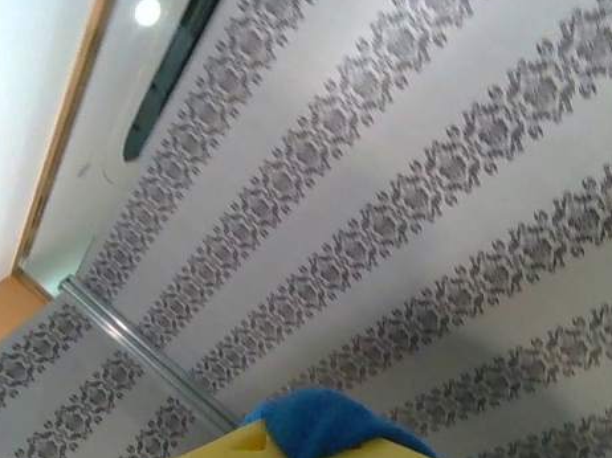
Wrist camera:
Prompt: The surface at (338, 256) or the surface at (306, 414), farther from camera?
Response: The surface at (338, 256)

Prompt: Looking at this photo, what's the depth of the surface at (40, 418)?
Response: 83.9 cm

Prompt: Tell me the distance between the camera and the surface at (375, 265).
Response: 70.3 cm

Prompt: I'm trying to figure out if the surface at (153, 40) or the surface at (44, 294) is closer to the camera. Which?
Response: The surface at (153, 40)

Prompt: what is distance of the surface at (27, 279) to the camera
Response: 394.5 cm

